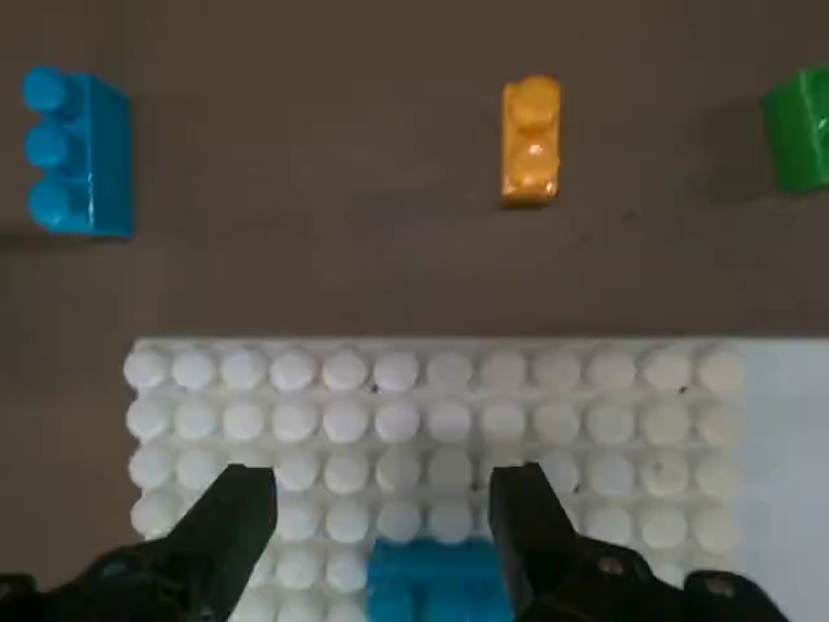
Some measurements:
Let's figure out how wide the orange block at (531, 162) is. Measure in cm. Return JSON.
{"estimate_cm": 3.1}
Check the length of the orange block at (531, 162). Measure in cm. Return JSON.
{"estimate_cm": 6.9}
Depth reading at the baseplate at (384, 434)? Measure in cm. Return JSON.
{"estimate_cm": 30.0}
